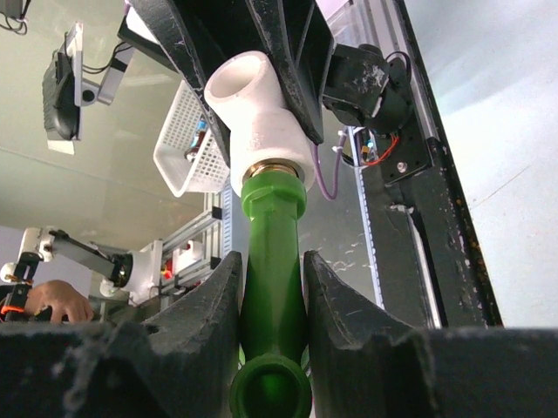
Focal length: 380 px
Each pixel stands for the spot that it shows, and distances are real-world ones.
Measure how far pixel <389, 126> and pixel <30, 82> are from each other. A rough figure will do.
1.14 m
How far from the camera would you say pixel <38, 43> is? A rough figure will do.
1.04 m
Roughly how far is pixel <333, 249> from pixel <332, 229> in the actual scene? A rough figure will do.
0.03 m
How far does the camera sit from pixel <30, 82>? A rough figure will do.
1.14 m
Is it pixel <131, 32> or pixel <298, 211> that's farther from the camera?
pixel <131, 32>
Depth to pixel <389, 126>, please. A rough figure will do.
0.52 m
